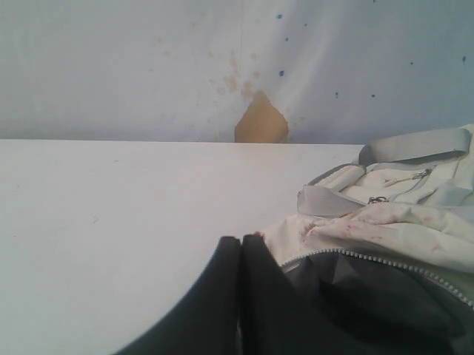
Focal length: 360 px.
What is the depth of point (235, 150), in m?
0.739
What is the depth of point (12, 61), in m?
0.757
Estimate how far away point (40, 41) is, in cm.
73.5
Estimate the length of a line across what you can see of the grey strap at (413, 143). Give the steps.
Physical size ≈ 4.5 cm
Edge pixels: (412, 133), (417, 163)
Size in the image = sqrt((417 - 412)^2 + (163 - 133)^2) = 30 px
